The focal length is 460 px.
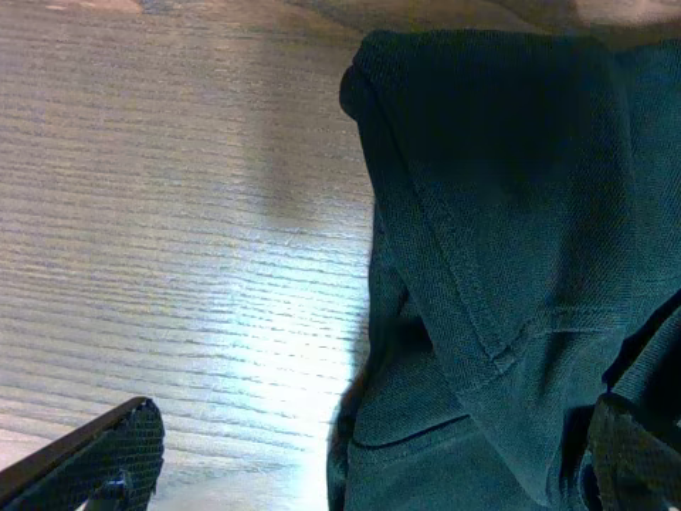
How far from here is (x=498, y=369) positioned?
0.475 feet

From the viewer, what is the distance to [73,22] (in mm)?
172

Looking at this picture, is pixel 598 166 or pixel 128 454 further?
pixel 598 166

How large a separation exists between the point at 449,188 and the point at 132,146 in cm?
12.2

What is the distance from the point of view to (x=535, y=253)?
140 millimetres

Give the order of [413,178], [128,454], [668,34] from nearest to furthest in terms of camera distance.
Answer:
[128,454] → [413,178] → [668,34]

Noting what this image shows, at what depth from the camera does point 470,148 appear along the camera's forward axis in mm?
135

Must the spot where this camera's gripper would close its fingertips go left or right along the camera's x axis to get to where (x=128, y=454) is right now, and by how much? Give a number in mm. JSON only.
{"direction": "left", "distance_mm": 43}

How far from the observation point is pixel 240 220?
0.184 metres

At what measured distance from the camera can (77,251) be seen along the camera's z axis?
190 mm

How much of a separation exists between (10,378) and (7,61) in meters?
0.129

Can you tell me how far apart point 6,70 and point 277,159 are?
0.346ft

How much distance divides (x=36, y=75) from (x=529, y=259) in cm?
18.9

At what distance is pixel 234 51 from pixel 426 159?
88mm

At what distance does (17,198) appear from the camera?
187 millimetres

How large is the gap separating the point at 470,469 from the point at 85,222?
186 mm

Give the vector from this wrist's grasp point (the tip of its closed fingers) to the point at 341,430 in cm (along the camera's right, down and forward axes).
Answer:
(-0.4, 4.2, 10.5)

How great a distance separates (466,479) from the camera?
191 millimetres

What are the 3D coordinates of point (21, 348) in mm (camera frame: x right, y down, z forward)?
(-134, 39, 201)

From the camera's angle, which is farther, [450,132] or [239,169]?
[239,169]

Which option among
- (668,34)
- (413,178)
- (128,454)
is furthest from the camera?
(668,34)

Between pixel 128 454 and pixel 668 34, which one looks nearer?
pixel 128 454

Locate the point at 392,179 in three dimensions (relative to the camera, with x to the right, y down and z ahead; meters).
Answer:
(0.015, -0.022, 0.134)

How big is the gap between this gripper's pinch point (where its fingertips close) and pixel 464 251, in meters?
0.064

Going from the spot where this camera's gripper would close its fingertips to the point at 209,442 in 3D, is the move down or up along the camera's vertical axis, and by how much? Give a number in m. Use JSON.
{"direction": "down", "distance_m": 0.048}

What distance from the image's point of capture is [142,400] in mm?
93

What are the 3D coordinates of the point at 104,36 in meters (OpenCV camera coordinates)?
(-0.086, -0.080, 0.173)
